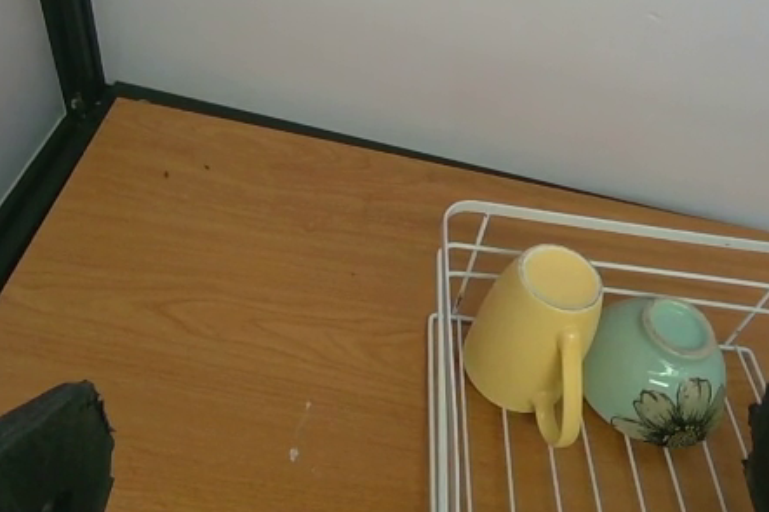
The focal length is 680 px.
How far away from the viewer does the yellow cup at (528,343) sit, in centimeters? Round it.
The yellow cup at (528,343) sits about 44 centimeters away.
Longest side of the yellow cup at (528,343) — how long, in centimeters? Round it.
12 centimeters, roughly.
